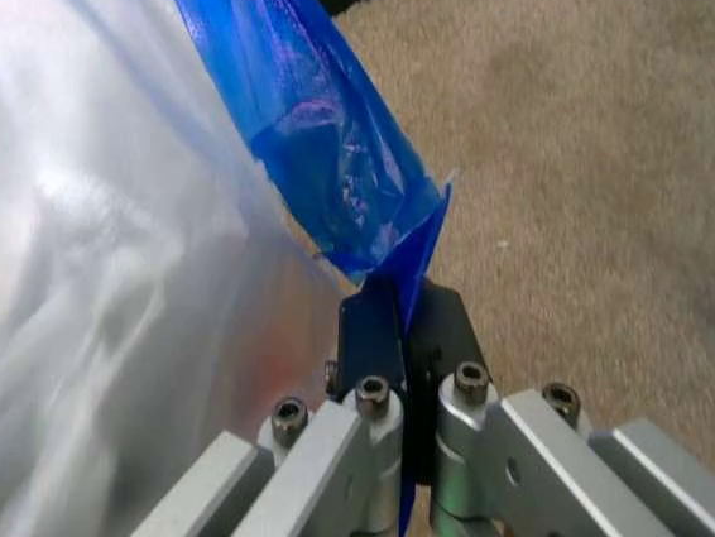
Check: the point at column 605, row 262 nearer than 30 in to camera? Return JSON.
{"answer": true}
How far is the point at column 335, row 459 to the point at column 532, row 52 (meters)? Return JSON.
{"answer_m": 0.433}
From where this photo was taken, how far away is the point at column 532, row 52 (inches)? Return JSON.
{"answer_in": 16.5}
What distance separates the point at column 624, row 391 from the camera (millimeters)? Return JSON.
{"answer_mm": 279}
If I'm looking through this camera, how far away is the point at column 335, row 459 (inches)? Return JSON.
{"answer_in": 2.8}
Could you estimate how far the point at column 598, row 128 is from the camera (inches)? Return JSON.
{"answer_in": 14.5}
